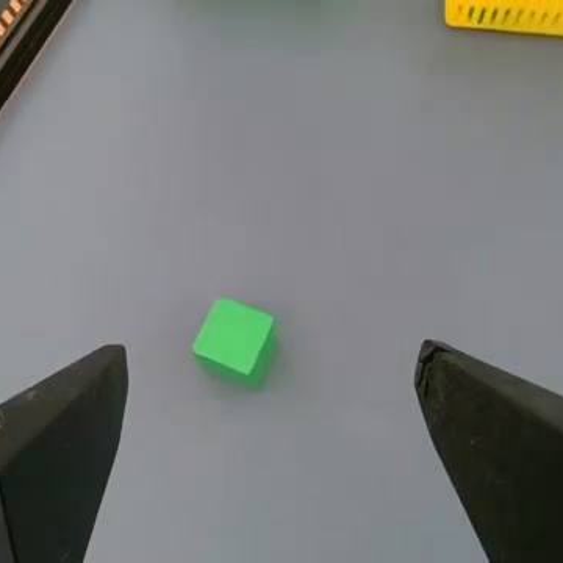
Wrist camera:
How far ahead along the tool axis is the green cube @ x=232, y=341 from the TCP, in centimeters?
11.1 centimeters.
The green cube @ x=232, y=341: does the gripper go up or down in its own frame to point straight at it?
Down.
